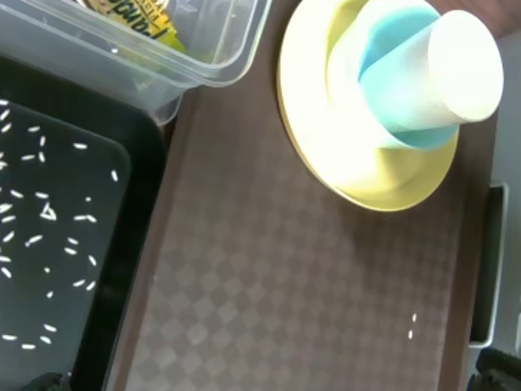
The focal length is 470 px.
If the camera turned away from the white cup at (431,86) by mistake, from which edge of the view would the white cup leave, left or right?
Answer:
Right
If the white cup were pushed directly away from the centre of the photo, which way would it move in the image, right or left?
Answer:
Right
